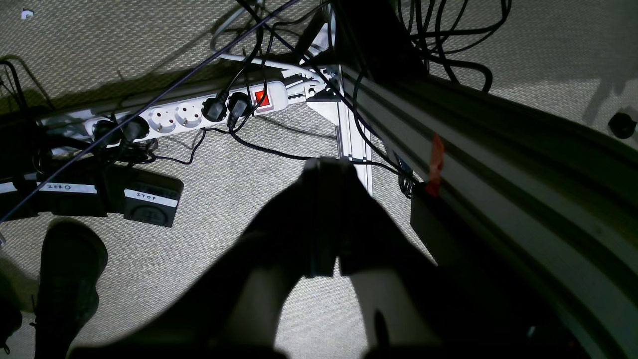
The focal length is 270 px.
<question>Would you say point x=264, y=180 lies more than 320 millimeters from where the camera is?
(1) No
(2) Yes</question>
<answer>2</answer>
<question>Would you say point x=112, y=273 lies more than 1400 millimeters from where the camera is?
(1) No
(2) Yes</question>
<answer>1</answer>
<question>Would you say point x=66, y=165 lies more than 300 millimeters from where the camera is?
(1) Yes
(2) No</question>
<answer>1</answer>
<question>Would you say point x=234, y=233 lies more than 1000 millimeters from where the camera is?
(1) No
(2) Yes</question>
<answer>1</answer>
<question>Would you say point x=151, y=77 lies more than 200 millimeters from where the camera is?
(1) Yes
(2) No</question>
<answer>1</answer>
